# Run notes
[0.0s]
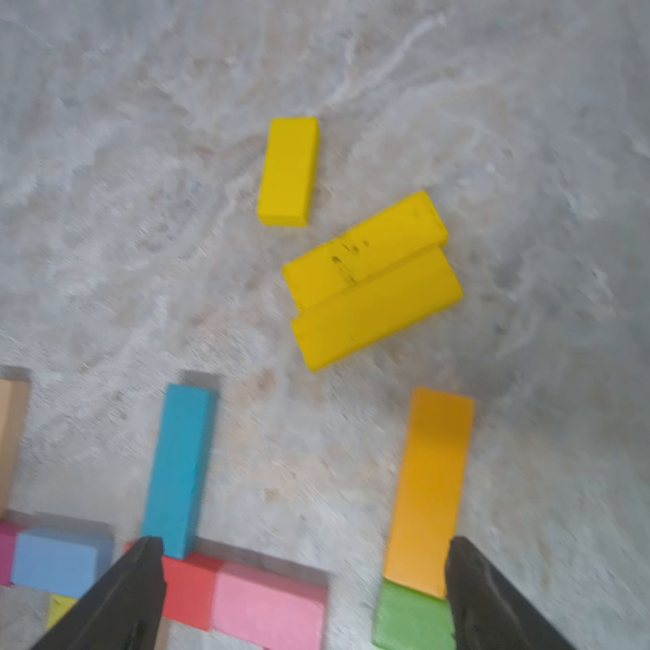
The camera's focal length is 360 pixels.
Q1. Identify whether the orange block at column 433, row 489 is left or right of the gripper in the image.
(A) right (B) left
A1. A

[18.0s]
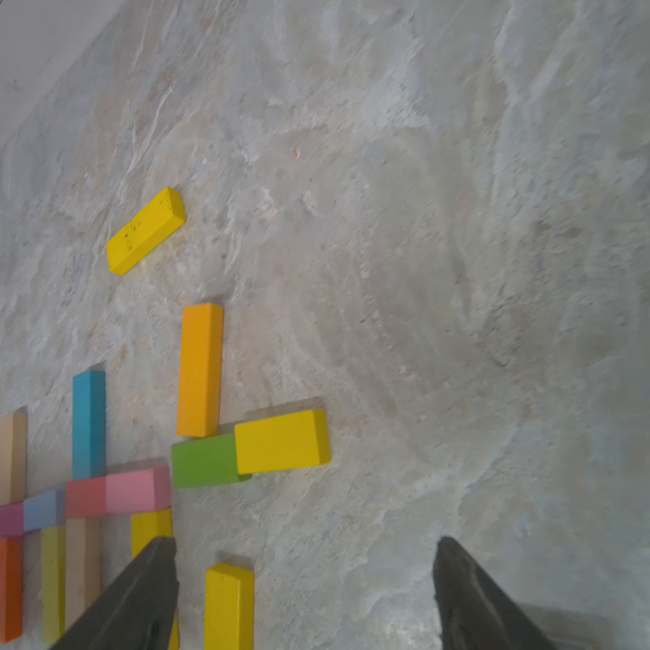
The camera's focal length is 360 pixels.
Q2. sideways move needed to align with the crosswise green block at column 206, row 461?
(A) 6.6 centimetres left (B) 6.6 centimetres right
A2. A

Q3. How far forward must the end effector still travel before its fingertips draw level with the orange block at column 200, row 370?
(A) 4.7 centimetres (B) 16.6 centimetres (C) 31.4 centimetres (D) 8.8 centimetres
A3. B

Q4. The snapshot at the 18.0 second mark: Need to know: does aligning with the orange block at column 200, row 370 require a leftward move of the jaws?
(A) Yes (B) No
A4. A

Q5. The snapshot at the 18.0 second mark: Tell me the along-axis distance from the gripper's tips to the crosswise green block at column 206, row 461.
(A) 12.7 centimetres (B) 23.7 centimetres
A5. A

